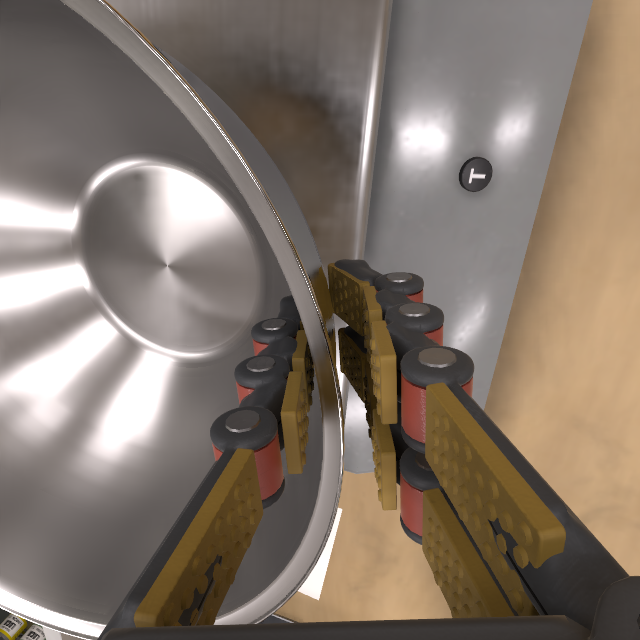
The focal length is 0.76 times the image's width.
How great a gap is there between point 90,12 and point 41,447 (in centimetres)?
24.1

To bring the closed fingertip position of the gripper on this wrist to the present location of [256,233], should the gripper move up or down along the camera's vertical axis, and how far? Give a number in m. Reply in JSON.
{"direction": "up", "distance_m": 0.048}

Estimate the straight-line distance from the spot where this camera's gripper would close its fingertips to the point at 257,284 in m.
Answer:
0.10

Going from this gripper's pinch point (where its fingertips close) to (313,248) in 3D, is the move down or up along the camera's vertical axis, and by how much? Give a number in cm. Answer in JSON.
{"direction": "up", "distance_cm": 2.8}

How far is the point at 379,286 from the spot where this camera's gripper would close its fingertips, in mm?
30

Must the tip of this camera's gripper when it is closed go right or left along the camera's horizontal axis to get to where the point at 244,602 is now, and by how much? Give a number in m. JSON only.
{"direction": "left", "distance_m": 0.033}

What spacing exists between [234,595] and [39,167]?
0.22 meters

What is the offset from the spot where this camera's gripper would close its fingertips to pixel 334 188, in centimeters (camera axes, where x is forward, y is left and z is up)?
(7.8, -0.2, 7.1)

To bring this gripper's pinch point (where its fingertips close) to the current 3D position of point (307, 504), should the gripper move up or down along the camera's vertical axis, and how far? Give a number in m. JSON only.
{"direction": "down", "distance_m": 0.057}

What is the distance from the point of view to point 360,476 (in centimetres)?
45.7

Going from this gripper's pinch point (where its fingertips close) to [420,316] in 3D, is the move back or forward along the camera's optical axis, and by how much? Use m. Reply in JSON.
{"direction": "back", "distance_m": 0.047}

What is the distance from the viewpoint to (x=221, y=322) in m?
0.28

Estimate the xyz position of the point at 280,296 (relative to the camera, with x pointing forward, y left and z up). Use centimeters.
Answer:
(24.2, 1.9, 1.2)

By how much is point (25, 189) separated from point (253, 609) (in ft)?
0.74

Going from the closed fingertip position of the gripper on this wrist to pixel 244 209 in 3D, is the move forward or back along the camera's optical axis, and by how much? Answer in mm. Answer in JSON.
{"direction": "forward", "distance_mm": 69}

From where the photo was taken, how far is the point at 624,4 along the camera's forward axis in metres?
0.26

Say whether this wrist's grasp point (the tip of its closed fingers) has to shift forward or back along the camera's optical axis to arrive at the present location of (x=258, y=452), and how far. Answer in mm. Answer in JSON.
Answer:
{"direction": "back", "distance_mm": 65}

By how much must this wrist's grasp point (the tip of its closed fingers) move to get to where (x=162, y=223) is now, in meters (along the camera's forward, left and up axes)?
(0.091, 0.089, 0.056)

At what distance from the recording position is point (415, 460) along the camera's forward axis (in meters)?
0.11

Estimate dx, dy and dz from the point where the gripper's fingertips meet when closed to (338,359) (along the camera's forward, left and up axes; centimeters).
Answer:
(11.8, -0.5, -1.8)
